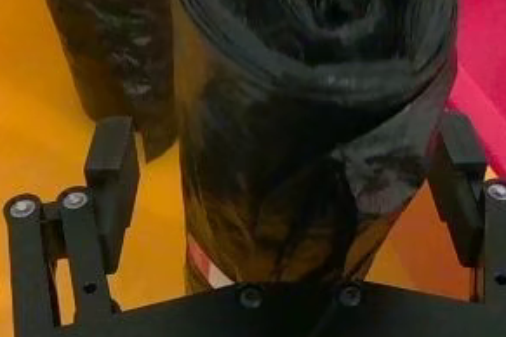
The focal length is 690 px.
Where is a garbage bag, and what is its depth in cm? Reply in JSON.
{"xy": [306, 75], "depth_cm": 9.4}
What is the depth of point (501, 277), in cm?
13.4
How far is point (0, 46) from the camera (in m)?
0.298
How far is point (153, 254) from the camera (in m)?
0.249
